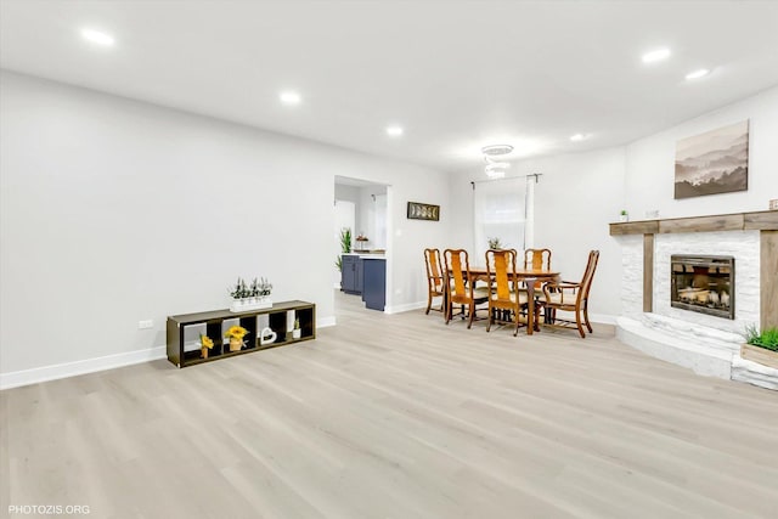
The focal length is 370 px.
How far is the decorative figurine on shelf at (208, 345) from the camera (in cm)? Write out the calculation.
Edge pixels: (204, 334), (205, 359)
True size ≈ 24.2 cm
Size in pixels = √((205 − 204)² + (359 − 334)²) = 25 px
Distance = focal length × true size ÷ size in pixels = 370 × 24.2 ÷ 25 = 358.2 cm
